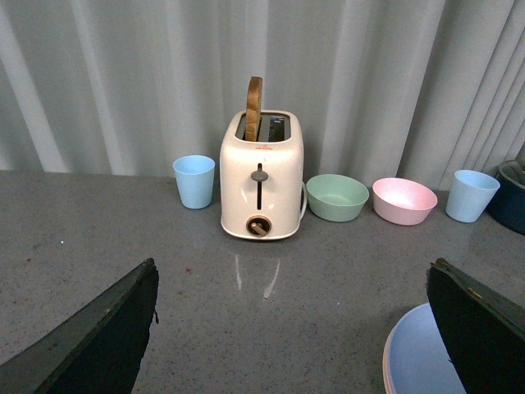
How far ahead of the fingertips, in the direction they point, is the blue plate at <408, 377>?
130 millimeters.
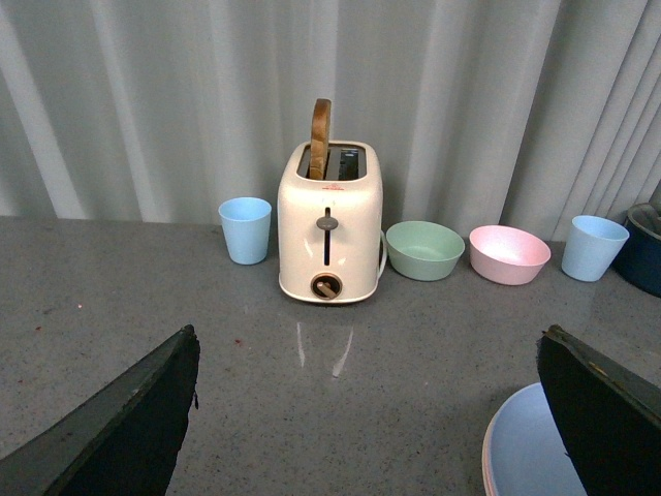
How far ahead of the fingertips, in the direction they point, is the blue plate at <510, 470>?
133 millimeters.
